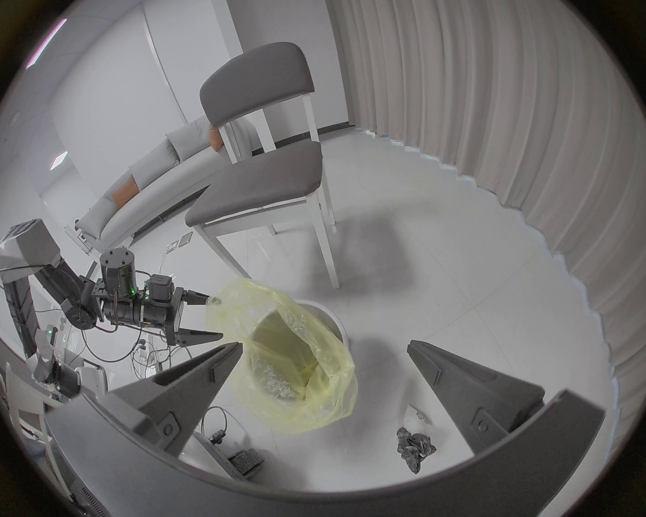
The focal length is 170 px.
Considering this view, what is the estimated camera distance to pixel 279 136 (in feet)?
6.606

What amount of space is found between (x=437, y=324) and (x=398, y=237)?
418mm

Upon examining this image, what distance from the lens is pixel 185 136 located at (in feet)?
4.544

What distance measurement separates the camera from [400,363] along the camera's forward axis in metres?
0.463

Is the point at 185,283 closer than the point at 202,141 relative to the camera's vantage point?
Yes

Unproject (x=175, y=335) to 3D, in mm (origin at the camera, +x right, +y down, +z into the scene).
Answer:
(-232, 121, 209)

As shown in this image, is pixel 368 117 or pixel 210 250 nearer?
pixel 210 250

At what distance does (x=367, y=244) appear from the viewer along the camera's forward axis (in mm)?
776

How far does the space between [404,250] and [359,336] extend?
41.2 cm

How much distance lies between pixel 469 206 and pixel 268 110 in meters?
2.367

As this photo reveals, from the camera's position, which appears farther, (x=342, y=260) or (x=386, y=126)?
(x=386, y=126)

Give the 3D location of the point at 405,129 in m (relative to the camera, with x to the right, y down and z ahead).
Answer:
(0.747, -1.156, 1.257)

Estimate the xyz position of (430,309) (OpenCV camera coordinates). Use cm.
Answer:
(37.8, 17.9, 54.0)

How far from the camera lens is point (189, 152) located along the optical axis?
1.503 meters

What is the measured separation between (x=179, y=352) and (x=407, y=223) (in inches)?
50.08

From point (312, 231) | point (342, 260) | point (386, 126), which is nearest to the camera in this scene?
point (342, 260)

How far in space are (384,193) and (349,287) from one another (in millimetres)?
662

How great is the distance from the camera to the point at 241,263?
0.874 metres

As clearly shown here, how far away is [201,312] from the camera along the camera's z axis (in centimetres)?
73.2

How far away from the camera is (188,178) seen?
4.453ft

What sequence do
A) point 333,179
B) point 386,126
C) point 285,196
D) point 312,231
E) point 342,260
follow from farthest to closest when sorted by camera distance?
point 386,126 → point 333,179 → point 312,231 → point 342,260 → point 285,196

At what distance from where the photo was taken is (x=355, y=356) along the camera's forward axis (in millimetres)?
509

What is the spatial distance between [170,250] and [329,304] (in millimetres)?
1409
